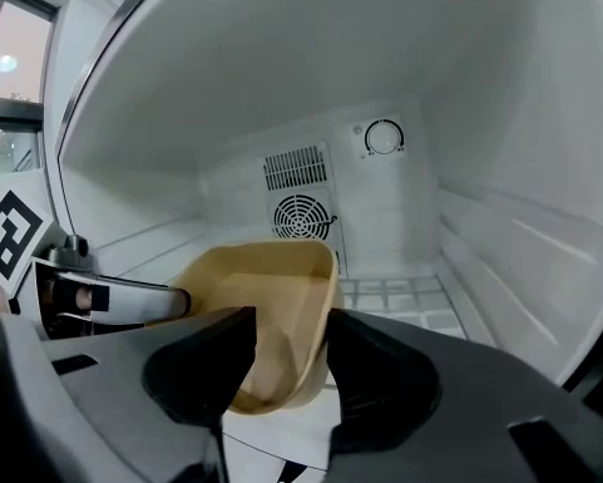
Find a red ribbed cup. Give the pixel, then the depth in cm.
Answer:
Not visible.
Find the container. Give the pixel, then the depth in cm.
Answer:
[251, 279], 16 cm
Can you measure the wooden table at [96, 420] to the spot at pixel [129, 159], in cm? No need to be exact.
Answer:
No wooden table in view.
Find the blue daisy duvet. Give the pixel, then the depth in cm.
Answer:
No blue daisy duvet in this image.
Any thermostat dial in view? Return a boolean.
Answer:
True
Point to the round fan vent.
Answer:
[305, 217]
